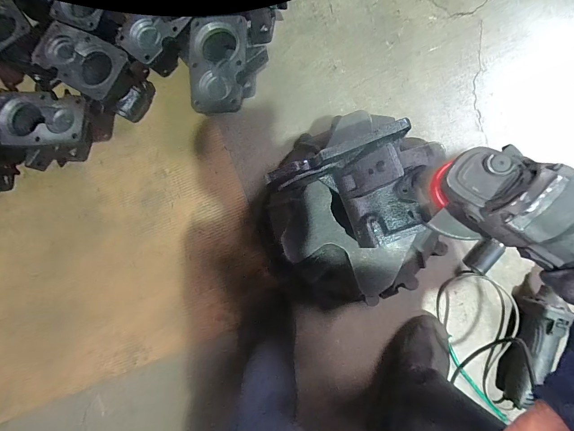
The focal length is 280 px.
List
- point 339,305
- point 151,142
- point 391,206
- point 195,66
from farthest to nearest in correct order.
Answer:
point 151,142
point 339,305
point 195,66
point 391,206

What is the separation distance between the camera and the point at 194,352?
23.78 inches

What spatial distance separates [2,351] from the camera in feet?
2.076

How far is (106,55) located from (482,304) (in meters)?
0.903

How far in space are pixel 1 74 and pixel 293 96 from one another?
71.1 centimetres

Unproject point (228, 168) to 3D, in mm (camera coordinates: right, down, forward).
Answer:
(-133, -107, 637)

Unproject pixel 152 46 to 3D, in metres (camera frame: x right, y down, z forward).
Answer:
(-0.265, -0.331, 0.550)

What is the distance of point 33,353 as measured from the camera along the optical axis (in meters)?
0.651

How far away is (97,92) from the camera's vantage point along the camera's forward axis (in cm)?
54.7

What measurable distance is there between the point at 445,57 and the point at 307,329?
0.666 metres

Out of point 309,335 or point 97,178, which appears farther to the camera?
point 97,178

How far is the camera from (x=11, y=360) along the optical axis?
0.641 m

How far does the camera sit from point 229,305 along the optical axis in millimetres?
608

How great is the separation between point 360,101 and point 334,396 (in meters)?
0.638

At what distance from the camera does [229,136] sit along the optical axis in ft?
2.121

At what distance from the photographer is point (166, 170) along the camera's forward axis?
64.6cm

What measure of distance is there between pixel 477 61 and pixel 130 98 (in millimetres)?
757

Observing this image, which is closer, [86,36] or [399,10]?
[86,36]

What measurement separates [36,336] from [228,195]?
558 millimetres

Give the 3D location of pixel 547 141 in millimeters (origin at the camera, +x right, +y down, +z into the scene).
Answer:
(544, -155, 585)

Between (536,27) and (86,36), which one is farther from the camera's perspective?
(536,27)

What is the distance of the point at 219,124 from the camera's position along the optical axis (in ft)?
2.127

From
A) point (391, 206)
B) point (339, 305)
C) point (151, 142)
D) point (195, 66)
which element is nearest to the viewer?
point (391, 206)
